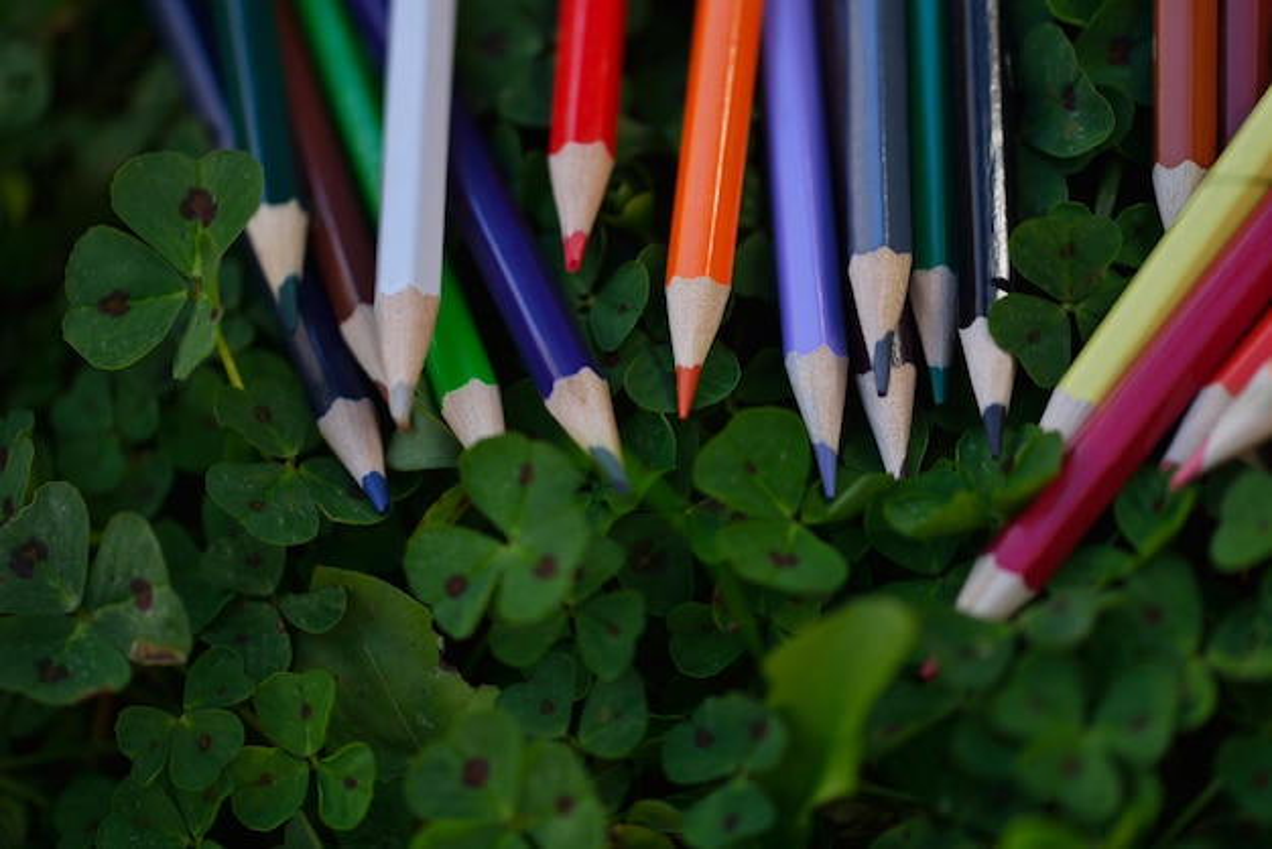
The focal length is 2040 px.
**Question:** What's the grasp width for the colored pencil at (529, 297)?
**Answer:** 0.8 centimeters.

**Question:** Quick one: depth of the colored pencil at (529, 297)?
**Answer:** 25.2 centimeters.

